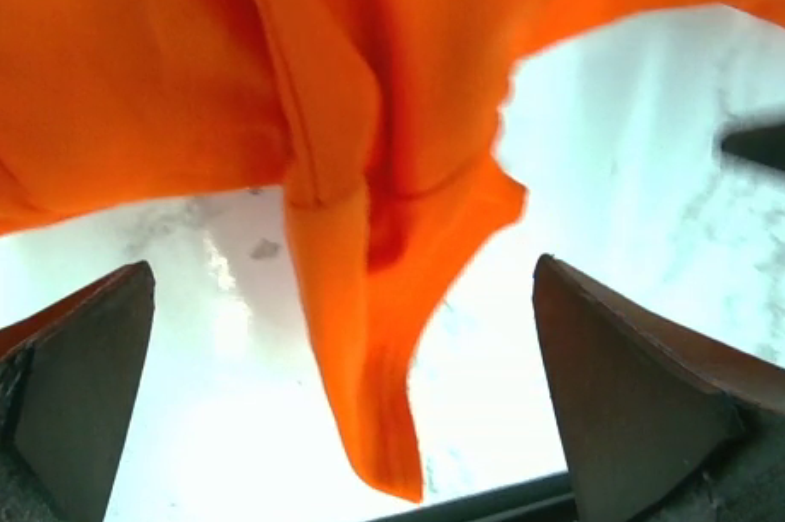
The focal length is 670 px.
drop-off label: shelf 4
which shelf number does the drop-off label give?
the label says shelf 4.
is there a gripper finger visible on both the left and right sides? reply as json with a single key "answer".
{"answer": "yes"}
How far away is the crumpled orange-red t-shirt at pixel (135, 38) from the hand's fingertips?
7.7 centimetres
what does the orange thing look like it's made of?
soft fabric
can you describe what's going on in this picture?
a bright orange piece of cloth is lying on a shiny white surface with grey marbling, with part of it hanging down toward the middle of the view. two dark gripper fingers come in from the left and right edges. there's also a dark strip along the bottom and a blurry dark shape at the right.
